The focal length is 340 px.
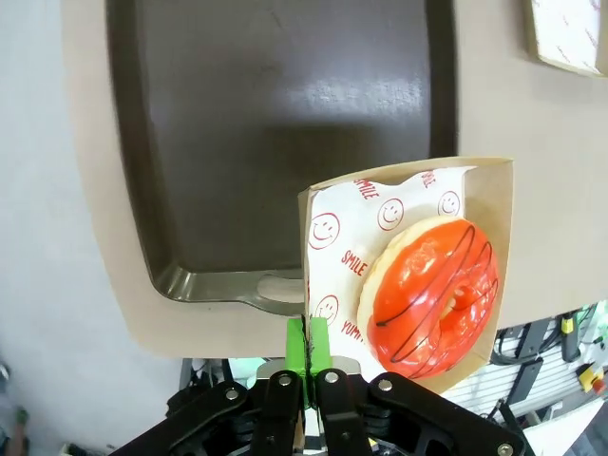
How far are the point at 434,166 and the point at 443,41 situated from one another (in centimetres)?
15.8

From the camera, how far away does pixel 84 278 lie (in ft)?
4.262

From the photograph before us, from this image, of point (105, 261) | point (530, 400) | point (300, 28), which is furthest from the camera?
point (530, 400)

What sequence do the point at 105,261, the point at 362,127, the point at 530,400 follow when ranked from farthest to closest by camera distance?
the point at 530,400, the point at 105,261, the point at 362,127

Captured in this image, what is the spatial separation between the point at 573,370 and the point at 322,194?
1009 mm

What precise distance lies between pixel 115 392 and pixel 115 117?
1.943m

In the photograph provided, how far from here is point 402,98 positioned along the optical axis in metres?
0.273

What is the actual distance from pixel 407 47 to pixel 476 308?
8.48 inches

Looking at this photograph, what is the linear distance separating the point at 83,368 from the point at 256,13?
1.995 m

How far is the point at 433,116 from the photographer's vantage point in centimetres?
27.8

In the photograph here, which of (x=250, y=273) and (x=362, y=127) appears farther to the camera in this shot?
(x=250, y=273)

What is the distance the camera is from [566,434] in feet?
2.583

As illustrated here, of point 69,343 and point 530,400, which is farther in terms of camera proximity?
point 69,343

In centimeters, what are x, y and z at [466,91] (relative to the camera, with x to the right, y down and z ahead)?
(15.0, -12.9, 27.4)

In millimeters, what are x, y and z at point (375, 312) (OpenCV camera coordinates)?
(34, 38, 160)

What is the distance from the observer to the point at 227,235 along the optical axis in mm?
321

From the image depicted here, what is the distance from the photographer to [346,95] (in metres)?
0.272

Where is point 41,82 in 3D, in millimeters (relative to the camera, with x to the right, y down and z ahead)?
(-1009, -578, 951)

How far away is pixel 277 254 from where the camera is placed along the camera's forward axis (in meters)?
0.330

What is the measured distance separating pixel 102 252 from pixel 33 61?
122.7 centimetres

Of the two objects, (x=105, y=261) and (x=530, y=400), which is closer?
(x=105, y=261)

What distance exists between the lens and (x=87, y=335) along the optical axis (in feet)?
4.713

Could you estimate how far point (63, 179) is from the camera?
1.117m
